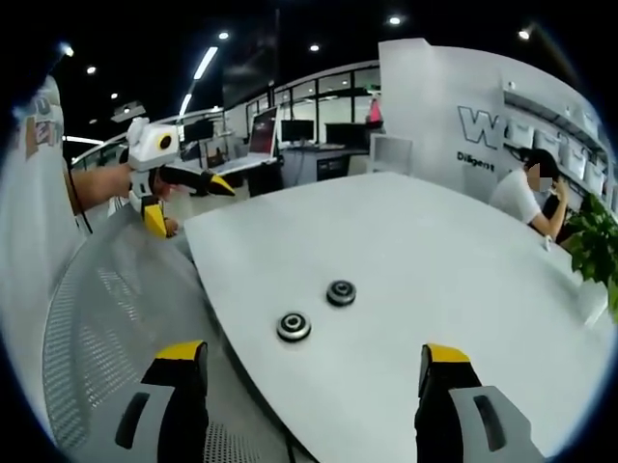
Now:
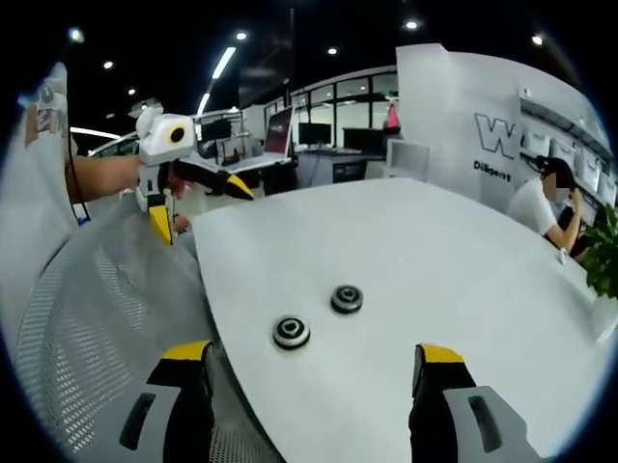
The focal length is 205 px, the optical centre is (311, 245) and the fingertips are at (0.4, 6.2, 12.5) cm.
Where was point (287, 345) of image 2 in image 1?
[290, 338]
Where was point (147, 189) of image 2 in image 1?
[140, 191]
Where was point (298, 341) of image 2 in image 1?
[301, 335]
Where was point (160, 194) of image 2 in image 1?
[153, 195]
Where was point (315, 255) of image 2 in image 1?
[307, 252]
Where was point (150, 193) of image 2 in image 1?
[143, 194]
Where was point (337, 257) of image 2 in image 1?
[328, 253]
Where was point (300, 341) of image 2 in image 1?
[302, 334]
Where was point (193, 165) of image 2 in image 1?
[179, 169]
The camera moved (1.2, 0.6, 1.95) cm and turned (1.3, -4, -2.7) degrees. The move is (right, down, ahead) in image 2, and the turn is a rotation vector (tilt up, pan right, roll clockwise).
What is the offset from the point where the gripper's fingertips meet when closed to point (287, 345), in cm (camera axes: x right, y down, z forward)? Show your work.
In image 1: (290, 338)
Lens distortion: small
Without the rotation = (290, 338) rotated by (-1.3, 4, 2.7) degrees = (300, 342)
Parallax in x = 300 - 287 = 13 px
Pixels from centre = 300 - 311 = -11 px
Depth = (focal length * move right - pixels from centre * move ahead) / parallax = (205 * 1.2 - (-11) * 1.95) / 13 = (246 - (-21.45)) / 13 = 267.45 / 13 = 20.6 cm
Right of the camera: about -2.6 cm
Down from the camera: about 11.2 cm
From the fingertips = (right, down, depth) - fingertips = (-2.6, 11.2, 20.6) - (0.4, 6.2, 12.5) = (-3.0, 5.0, 8.1) cm
Between the fingers? no
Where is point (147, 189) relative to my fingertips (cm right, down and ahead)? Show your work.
In image 1: (140, 191)
Lens distortion: too large to triangulate
Estimated depth: about 18.9 cm
Right of the camera: about -20.6 cm
Down from the camera: about -7.0 cm
From the fingertips = (right, down, depth) - fingertips = (-20.6, -7.0, 18.9) - (0.4, 6.2, 12.5) = (-21.0, -13.2, 6.4) cm
Between the fingers? no
